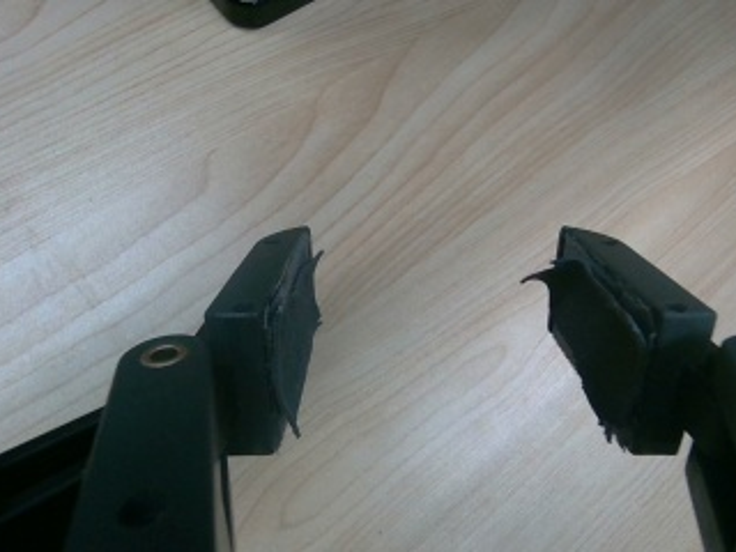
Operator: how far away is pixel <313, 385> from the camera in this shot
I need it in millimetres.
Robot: Pixel <313, 385> is at a depth of 184 millimetres.
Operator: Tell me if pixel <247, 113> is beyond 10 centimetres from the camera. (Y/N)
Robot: Y.
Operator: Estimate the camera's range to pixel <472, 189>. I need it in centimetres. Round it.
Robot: In this image, the depth of pixel <472, 189> is roughly 21 centimetres.
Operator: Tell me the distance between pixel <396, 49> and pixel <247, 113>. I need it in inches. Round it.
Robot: Pixel <396, 49> and pixel <247, 113> sit about 3 inches from each other.
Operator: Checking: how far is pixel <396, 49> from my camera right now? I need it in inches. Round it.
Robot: Relative to the camera, pixel <396, 49> sits at a depth of 9 inches.
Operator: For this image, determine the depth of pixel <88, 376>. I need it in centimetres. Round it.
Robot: Measured from the camera, pixel <88, 376> is 18 centimetres away.
